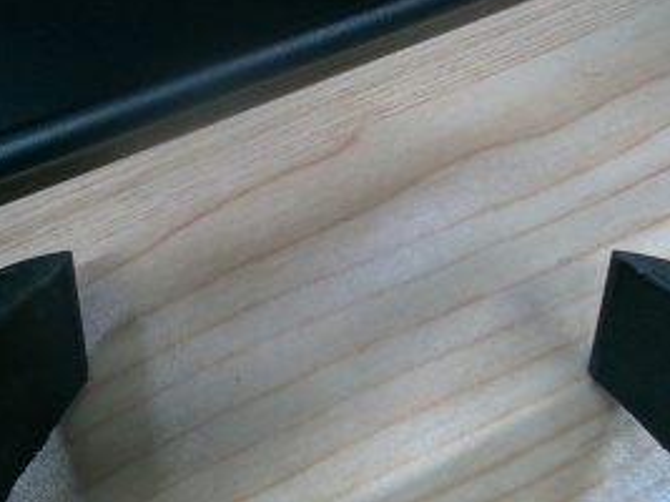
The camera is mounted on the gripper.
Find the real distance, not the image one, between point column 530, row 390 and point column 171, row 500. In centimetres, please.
I get 7.1 cm.

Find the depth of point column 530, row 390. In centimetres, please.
Maybe 11.1 cm.

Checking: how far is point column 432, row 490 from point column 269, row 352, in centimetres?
3.9 cm or so.

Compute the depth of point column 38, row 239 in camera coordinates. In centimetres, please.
Point column 38, row 239 sits about 11.5 cm away.

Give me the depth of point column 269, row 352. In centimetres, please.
Around 11.0 cm.

